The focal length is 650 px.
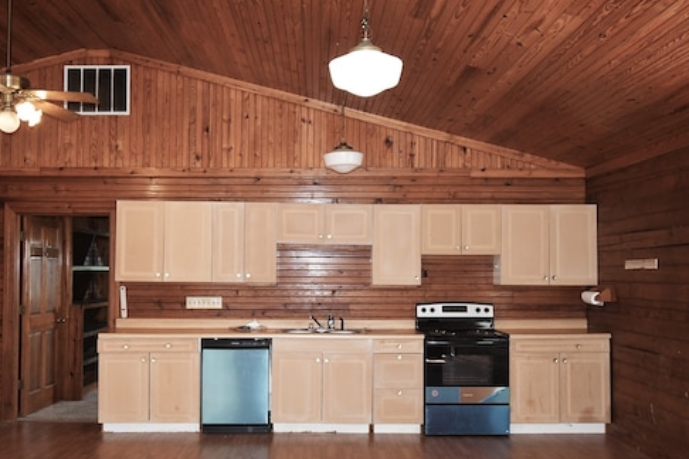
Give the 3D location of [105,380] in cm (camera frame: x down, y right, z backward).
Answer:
(129, -204, -545)

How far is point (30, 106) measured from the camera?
3.64m

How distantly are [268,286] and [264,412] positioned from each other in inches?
47.3

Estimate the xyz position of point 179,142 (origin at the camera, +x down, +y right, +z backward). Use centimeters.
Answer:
(-80, -152, -596)

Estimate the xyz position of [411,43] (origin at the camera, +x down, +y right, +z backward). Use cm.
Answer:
(-111, 40, -392)

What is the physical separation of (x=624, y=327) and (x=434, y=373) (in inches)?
63.7

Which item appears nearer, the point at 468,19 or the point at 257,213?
the point at 468,19

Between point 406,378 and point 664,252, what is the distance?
2.23 meters

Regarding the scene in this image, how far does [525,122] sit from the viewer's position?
16.6ft

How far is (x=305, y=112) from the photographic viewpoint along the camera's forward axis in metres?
6.02

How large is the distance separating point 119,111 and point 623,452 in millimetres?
5160

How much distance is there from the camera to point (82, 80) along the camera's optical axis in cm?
598

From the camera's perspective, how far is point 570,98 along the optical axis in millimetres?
4277

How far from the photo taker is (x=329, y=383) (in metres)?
5.54

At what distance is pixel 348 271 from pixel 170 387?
192 cm

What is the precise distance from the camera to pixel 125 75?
19.7 feet

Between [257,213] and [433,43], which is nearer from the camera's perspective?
[433,43]

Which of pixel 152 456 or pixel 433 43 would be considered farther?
pixel 152 456

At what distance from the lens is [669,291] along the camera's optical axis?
482 centimetres

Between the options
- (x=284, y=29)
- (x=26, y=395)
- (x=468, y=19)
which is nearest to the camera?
(x=468, y=19)

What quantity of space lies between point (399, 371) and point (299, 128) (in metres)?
2.36

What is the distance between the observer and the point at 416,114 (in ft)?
18.3

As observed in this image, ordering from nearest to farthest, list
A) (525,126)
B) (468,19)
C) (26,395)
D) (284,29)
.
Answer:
1. (468,19)
2. (284,29)
3. (525,126)
4. (26,395)
